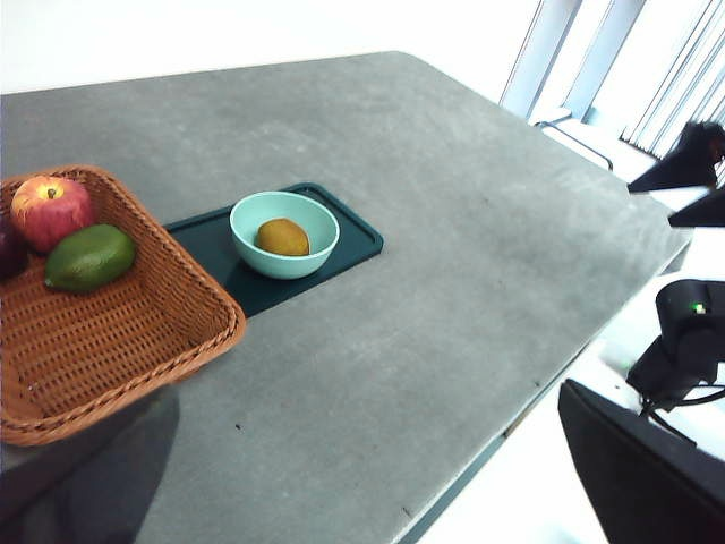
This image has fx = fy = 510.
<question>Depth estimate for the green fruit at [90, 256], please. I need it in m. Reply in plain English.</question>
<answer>The photo places the green fruit at [90, 256] at a depth of 0.468 metres.</answer>
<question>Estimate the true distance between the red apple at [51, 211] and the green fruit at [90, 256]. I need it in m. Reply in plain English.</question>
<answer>The straight-line distance between the red apple at [51, 211] and the green fruit at [90, 256] is 0.058 metres.</answer>
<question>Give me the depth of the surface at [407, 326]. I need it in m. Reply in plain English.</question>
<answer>Along the camera's viewing axis, the surface at [407, 326] is 0.579 metres out.</answer>
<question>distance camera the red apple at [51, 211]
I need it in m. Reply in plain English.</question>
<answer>The distance between the lens and the red apple at [51, 211] is 0.475 metres.</answer>
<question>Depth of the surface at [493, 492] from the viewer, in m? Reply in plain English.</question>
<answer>The photo places the surface at [493, 492] at a depth of 0.454 metres.</answer>
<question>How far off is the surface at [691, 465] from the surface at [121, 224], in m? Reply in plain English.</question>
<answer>Straight-line distance, the surface at [121, 224] to the surface at [691, 465]: 0.549 metres.</answer>
